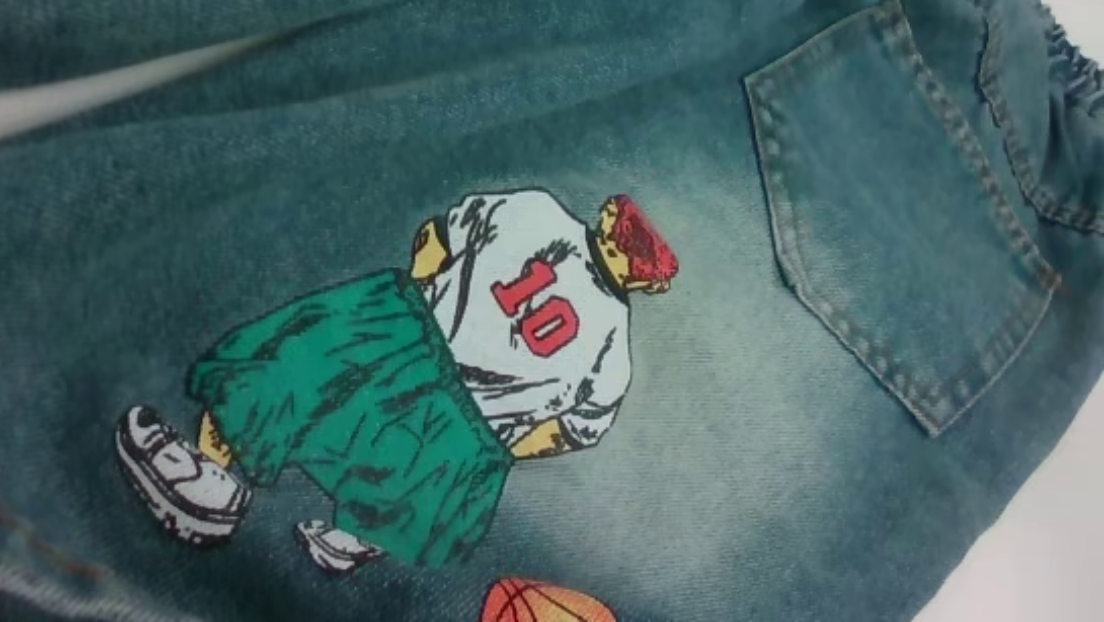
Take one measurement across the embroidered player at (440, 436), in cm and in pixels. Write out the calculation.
Actual size ~ 5.3 cm
Edges: (353, 282), (489, 522)
Size in pixels = sqrt((489 - 353)**2 + (522 - 282)**2) = 276 px
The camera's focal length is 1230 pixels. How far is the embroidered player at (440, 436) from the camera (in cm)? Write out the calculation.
Distance from the camera = focal length * actual size / size in pixels = 1230 * 5.3 / 276 = 23.6 cm
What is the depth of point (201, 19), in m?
0.219
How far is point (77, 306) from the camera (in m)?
0.196
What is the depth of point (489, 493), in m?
0.239
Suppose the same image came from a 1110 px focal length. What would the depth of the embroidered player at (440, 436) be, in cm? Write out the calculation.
Distance from the camera = focal length * actual size / size in pixels = 1110 * 5.3 / 276 = 21.3 cm
